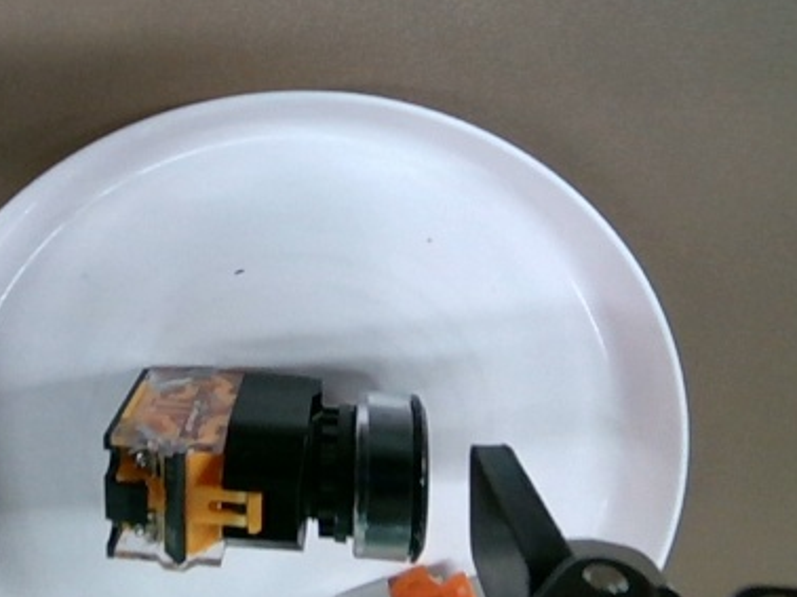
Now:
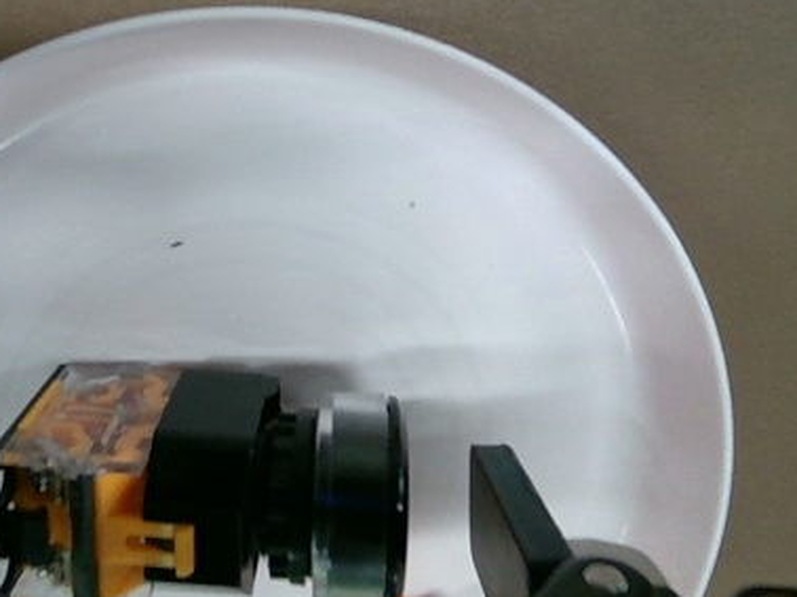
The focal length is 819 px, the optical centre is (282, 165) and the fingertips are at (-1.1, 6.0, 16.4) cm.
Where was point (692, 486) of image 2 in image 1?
[659, 472]
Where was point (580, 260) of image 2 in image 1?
[566, 287]
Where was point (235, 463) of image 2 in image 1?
[293, 446]
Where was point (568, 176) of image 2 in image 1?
[555, 220]
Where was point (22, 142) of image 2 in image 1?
[115, 192]
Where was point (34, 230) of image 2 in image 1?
[124, 261]
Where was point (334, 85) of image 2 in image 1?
[367, 147]
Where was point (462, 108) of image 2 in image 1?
[471, 165]
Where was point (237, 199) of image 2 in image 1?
[287, 236]
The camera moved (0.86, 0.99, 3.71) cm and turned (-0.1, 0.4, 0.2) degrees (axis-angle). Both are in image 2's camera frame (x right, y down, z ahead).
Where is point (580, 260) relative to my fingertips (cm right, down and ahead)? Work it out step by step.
Match in image 1: (566, 287)
Lens distortion: small, but the shift is too small to rely on once the turn is undone
Depth by eye ≈ 15.8 cm
Right of the camera = (x - centre x) × depth / focal length = (580 - 282) × 15.8 / 819 = 5.7 cm
Down from the camera = (y - centre y) × depth / focal length = (260 - 165) × 15.8 / 819 = 1.8 cm
From the fingertips = (right, down, depth) - fingertips = (5.7, 1.8, 15.8) - (-1.1, 6.0, 16.4) = (6.8, -4.2, -0.6) cm
Would the fingertips close on that exact spot? no
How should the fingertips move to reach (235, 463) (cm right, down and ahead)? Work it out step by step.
Match in image 1: (293, 446)
Lens distortion: small
Corrected for the turn = (293, 446) rotated by (0.1, -0.4, -0.2) degrees = (288, 444)
Parallax in x = 288 - 235 = 53 px
Pixels from centre = 288 - 282 = 6 px
Depth = (focal length × move right - pixels from centre × move ahead) / parallax = (819 × 0.86 - 6 × 3.71) / 53 = (704.34 - 22.26) / 53 = 682.08 / 53 = 12.9 cm
Right of the camera = (x - centre x) × depth / focal length = (235 - 282) × 12.9 / 819 = -0.7 cm
Down from the camera = (y - centre y) × depth / focal length = (463 - 165) × 12.9 / 819 = 4.7 cm
From the fingertips = (right, down, depth) - fingertips = (-0.7, 4.7, 12.9) - (-1.1, 6.0, 16.4) = (0.4, -1.3, -3.5) cm
Would the fingertips close on that exact spot? maybe
